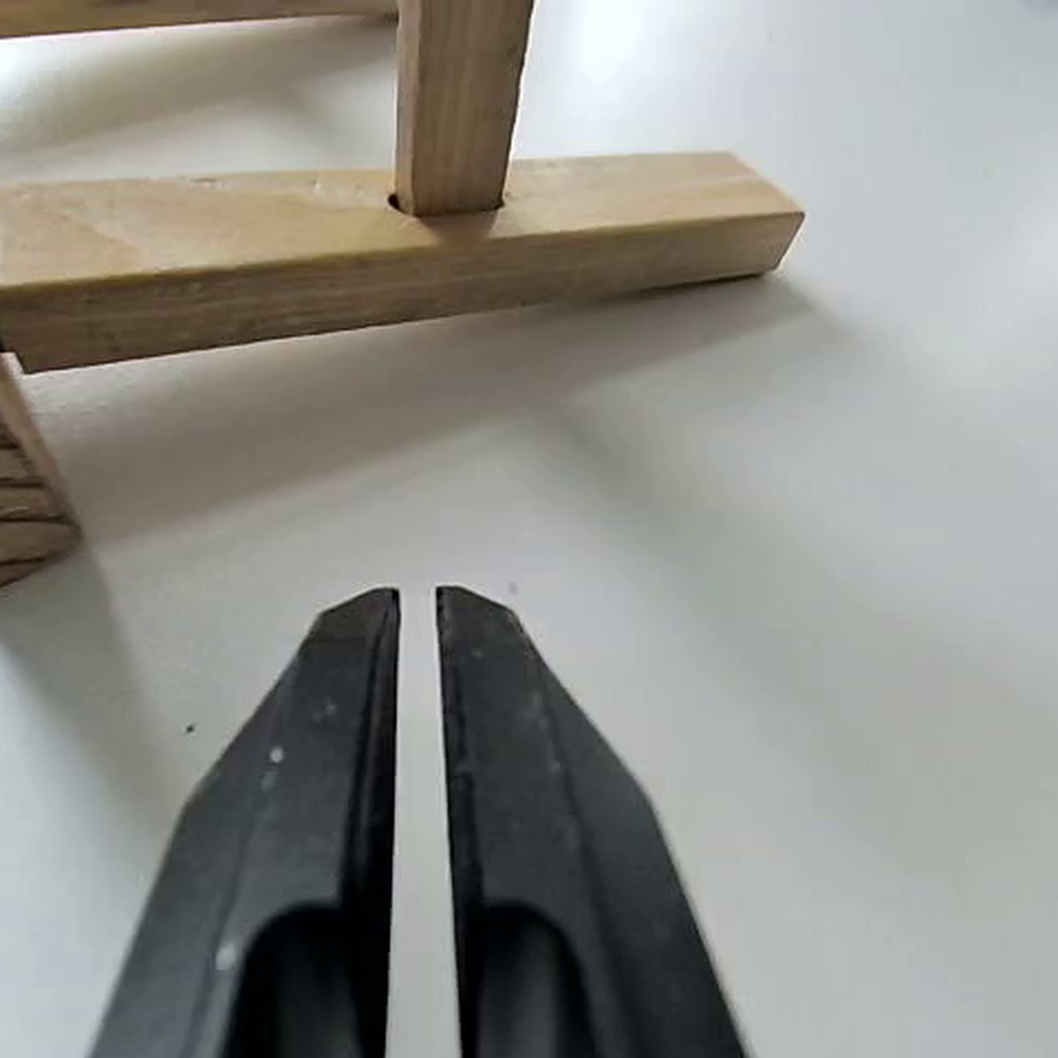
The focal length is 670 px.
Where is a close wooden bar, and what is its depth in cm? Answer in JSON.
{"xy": [93, 274], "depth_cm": 12.0}
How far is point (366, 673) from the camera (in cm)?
7.4
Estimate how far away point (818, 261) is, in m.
0.216
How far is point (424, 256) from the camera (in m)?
0.145
